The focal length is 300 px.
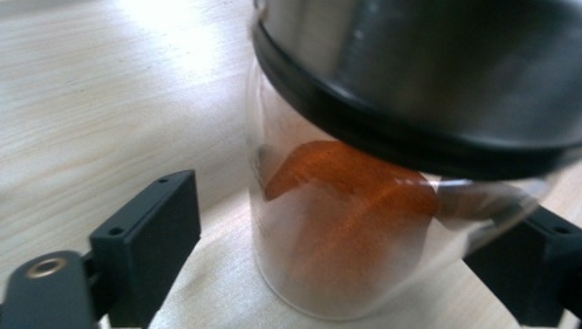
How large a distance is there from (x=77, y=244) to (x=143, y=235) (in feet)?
0.272

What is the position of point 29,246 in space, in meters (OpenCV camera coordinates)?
(-0.107, 0.033, 0.121)

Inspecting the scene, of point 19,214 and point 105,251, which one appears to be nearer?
point 105,251

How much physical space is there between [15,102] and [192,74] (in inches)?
3.77

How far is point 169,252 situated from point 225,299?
4.9 centimetres

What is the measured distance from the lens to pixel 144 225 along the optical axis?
66 millimetres

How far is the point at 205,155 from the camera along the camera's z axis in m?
0.155

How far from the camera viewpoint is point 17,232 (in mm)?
123

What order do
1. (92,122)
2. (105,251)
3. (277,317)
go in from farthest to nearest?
(92,122)
(277,317)
(105,251)

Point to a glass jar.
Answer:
[343,226]

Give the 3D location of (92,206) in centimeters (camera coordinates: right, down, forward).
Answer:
(-8.9, 1.9, 13.3)

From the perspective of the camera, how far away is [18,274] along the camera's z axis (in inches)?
2.18

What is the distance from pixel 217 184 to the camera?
0.147 meters

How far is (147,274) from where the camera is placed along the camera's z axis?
6.7cm

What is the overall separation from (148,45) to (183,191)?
0.160m

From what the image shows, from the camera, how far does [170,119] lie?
0.166 metres

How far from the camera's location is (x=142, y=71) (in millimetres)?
185

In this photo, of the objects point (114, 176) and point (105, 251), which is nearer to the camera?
point (105, 251)
